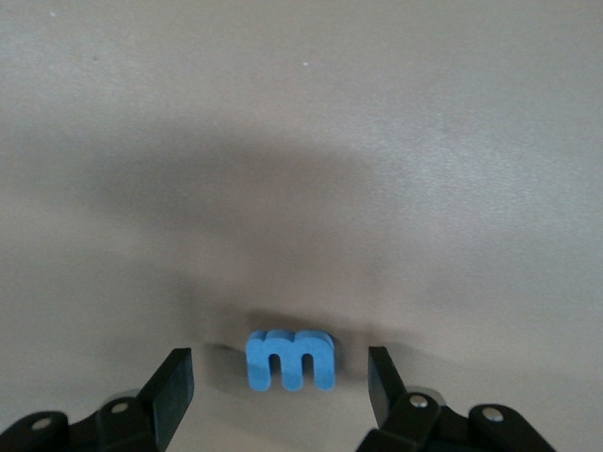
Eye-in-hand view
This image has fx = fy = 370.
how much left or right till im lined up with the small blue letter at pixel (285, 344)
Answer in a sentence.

The horizontal offset in the image from the tool tip to the small blue letter at pixel (285, 344) is 0.3 cm to the right.

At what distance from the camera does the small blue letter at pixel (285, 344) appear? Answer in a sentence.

The small blue letter at pixel (285, 344) sits 15.0 cm from the camera.

